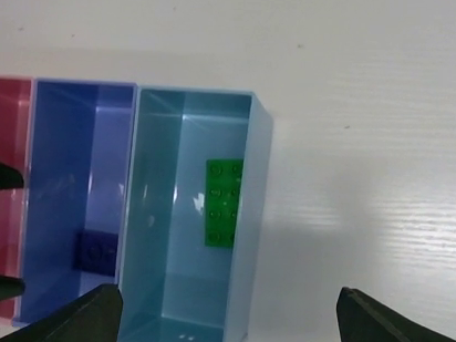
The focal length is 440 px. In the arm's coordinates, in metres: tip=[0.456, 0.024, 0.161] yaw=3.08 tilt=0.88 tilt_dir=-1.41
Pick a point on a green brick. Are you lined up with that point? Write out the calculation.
Green brick: at (224, 173)
Spot straight below the gripper: (291, 263)
Error right in the picture: about -0.045 m
Error up in the picture: about 0.065 m
Picture right, in the arm's axes = (cos(yaw), sin(yaw)) = (cos(3.08), sin(3.08)) = (-0.998, 0.062)
Picture up, in the arm's axes = (-sin(yaw), cos(yaw)) = (-0.062, -0.998)
Move = error right * picture right + error up * picture up = -0.045 * (-0.998, 0.062) + 0.065 * (-0.062, -0.998) = (0.041, -0.068) m
New position = tip + move = (0.456, 0.024) + (0.041, -0.068) = (0.497, -0.044) m
Length of the move = sqrt(0.041^2 + (-0.068)^2) = 0.079 m
Lined up (within 0.02 m)? 0.079 >= 0.02, so no
